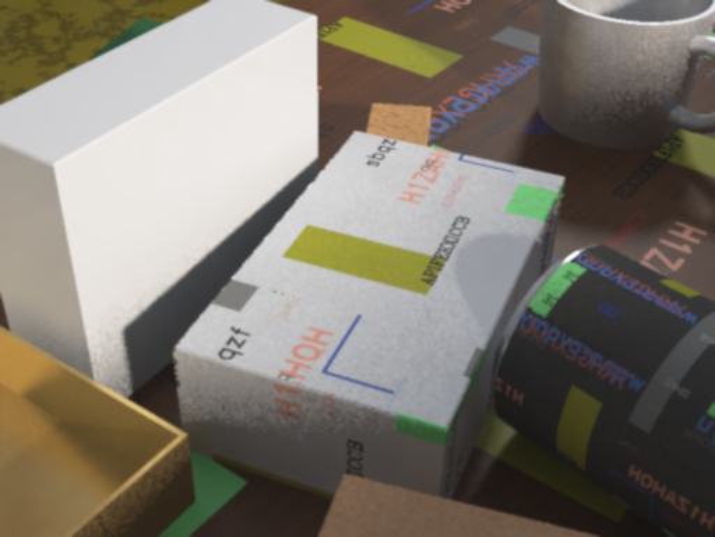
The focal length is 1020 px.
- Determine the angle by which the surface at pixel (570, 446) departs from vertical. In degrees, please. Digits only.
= 8
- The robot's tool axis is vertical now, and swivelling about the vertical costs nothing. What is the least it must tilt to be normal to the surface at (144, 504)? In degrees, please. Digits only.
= 90
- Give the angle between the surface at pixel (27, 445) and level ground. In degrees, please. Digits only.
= 0
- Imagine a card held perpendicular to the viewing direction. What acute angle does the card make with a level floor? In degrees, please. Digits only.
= 53
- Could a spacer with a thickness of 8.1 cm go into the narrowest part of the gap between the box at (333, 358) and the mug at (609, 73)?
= Yes
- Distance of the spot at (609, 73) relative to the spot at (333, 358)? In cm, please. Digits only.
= 26.2
